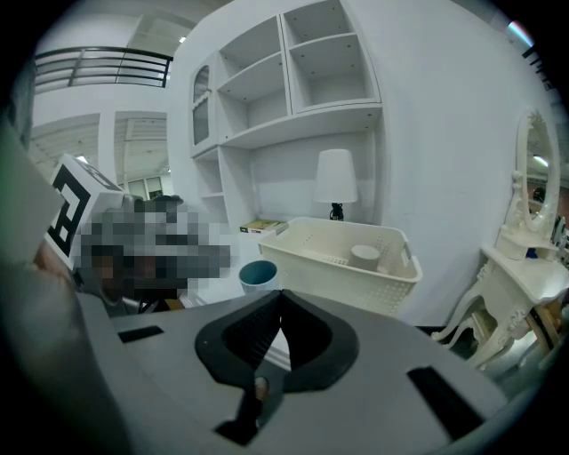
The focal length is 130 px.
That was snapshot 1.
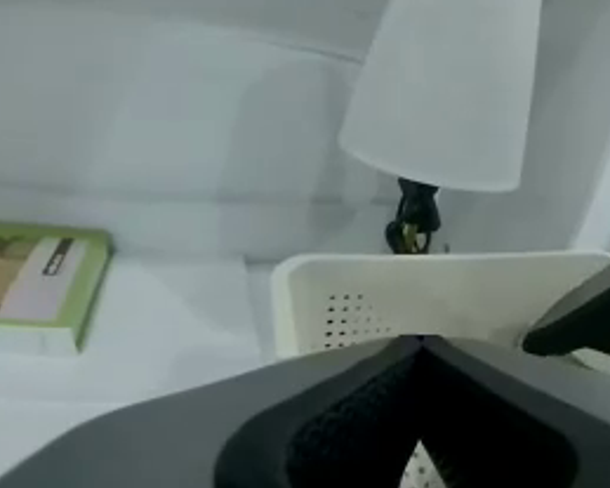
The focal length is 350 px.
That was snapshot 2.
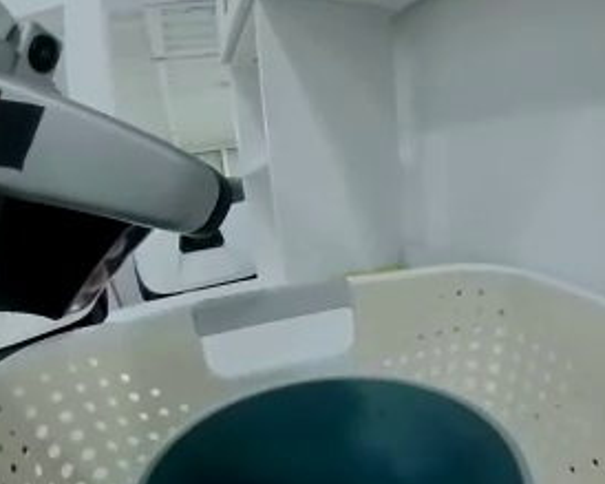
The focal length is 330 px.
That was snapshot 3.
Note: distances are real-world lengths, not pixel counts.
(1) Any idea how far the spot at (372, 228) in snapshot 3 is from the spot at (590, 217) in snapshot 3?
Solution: Estimated: 14.2 in.
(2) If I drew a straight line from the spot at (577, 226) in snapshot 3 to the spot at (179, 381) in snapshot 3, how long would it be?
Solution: Looks like 16.0 in.
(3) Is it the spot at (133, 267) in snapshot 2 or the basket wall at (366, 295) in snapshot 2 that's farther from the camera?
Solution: I'd go with the spot at (133, 267) in snapshot 2.
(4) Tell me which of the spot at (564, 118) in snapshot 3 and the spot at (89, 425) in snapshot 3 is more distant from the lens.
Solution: The spot at (564, 118) in snapshot 3 is farther.
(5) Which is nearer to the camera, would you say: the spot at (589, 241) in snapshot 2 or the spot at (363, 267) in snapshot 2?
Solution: Closer: the spot at (363, 267) in snapshot 2
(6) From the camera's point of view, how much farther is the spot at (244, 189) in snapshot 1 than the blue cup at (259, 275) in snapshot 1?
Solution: 19.7 in farther.
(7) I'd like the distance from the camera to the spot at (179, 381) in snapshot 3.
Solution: It's roughly 5.5 in from the lens.
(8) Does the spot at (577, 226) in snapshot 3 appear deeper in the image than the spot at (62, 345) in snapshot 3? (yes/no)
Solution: yes
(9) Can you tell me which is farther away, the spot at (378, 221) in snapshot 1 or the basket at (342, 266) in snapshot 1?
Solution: My answer is the spot at (378, 221) in snapshot 1.
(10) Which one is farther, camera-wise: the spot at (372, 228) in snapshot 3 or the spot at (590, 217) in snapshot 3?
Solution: The farther one is the spot at (372, 228) in snapshot 3.
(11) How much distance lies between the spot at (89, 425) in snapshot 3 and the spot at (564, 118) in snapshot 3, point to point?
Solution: roughly 19.3 in
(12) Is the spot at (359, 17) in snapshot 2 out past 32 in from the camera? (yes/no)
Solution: no
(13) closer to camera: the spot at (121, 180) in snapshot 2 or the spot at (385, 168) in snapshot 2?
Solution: The spot at (385, 168) in snapshot 2, I think.
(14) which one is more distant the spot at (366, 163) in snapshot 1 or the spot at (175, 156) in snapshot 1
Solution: The spot at (175, 156) in snapshot 1 is the more distant one.
